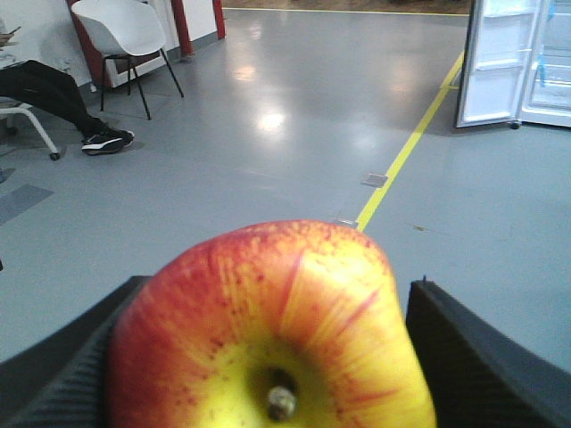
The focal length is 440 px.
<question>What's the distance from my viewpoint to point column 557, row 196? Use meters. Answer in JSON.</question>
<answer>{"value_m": 2.08}</answer>
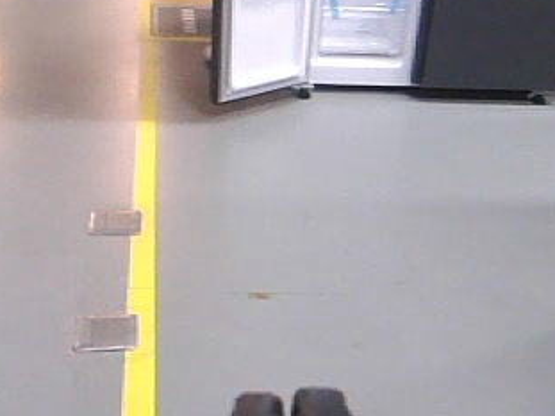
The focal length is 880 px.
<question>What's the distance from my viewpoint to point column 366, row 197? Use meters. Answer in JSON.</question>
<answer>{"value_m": 2.25}</answer>
